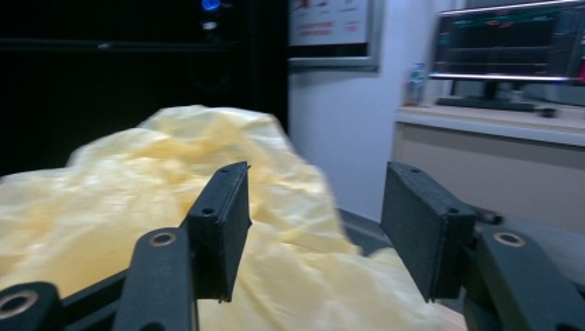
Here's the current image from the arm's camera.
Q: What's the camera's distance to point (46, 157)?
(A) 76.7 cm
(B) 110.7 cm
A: B
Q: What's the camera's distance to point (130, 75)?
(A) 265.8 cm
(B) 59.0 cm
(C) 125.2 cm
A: C
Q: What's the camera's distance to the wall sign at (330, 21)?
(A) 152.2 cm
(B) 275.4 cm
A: A
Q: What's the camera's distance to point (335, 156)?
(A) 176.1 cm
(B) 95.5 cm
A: A
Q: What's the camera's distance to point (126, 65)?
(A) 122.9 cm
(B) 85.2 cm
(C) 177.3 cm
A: A
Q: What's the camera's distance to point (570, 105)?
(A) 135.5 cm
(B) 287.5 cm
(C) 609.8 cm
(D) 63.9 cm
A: A
